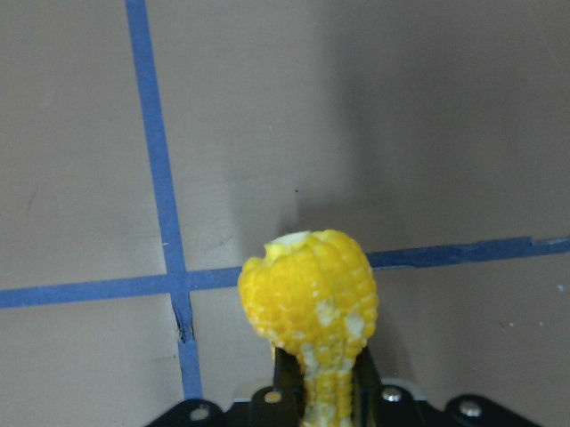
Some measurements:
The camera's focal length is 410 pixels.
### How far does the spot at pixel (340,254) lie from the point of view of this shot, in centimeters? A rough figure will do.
14 cm

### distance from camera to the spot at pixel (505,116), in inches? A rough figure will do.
8 in

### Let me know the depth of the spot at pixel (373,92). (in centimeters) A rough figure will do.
20 cm

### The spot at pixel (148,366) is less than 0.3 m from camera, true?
yes

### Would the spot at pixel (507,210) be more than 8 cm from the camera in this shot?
yes

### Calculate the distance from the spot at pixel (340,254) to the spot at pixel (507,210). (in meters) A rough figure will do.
0.10 m

